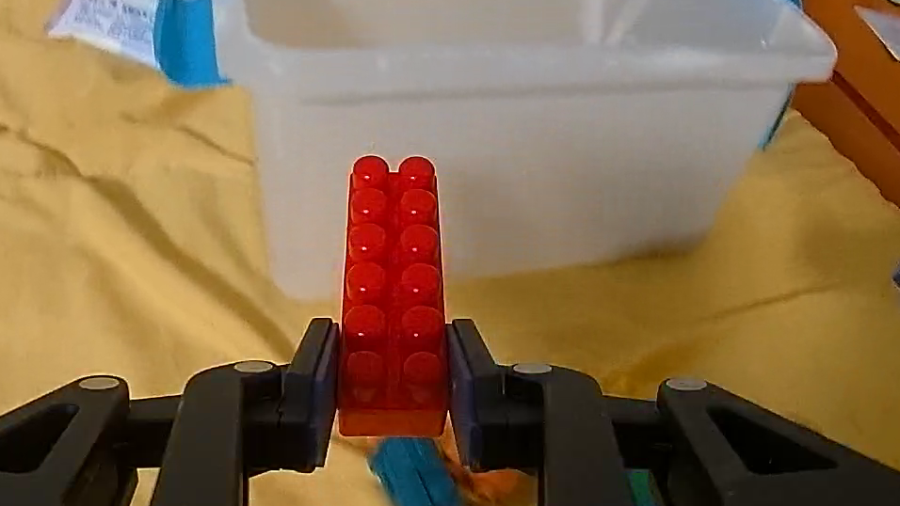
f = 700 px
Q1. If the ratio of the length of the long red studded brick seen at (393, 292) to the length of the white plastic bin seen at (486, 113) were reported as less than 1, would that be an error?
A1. No

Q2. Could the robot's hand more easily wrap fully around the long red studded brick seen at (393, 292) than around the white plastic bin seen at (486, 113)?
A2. Yes

